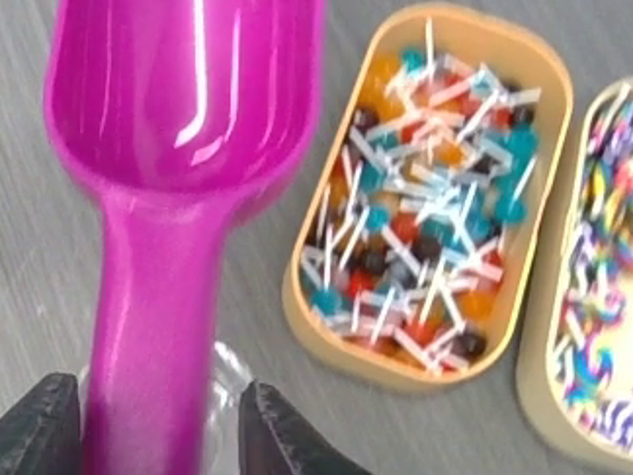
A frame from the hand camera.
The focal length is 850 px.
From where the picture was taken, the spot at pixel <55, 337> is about 390 mm away.
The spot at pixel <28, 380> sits 379 mm from the camera.
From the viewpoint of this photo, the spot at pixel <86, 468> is 126 mm away.
